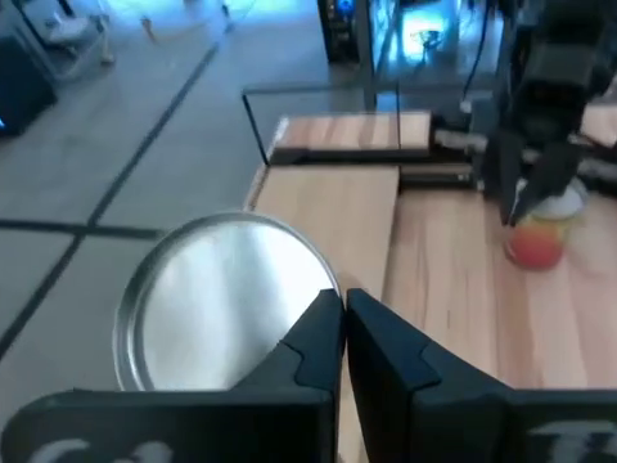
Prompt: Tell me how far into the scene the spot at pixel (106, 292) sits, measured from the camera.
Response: 168.6 cm

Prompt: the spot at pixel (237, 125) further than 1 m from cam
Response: yes

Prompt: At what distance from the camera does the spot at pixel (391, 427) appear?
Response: 6.9 cm

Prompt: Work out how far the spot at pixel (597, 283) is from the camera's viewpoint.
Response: 46.7 cm

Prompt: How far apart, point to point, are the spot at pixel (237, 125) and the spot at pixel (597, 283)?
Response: 207.1 cm

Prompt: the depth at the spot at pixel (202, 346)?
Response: 12.8 cm

